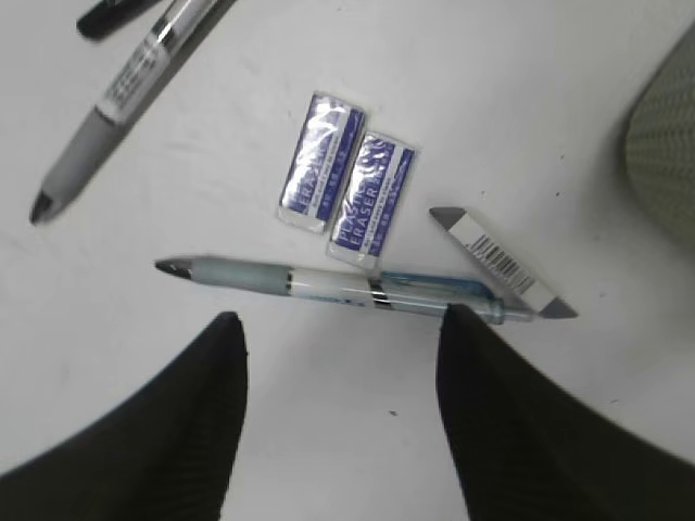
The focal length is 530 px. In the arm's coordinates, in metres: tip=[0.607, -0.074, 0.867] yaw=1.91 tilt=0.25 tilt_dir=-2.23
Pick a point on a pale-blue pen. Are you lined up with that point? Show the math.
Pale-blue pen: pixel (326, 284)
Going straight down, the gripper lands at: (369, 262)
Error right in the image ~ -0.018 m
Error up in the image ~ -0.011 m
Image right, in the arm's axes = (cos(yaw), sin(yaw)) = (cos(1.91), sin(1.91)) = (-0.333, 0.943)
Image up, in the arm's axes = (-sin(yaw), cos(yaw)) = (-0.943, -0.333)
Move = error right * image right + error up * image up = -0.018 * (-0.333, 0.943) + (-0.011) * (-0.943, -0.333) = (0.016, -0.013) m
New position = tip + move = (0.607, -0.074) + (0.016, -0.013) = (0.623, -0.087) m
Length of the move = sqrt(0.016**2 + (-0.013)**2) = 0.021 m
Lined up (within 0.02 m)? 0.021 >= 0.02, so no
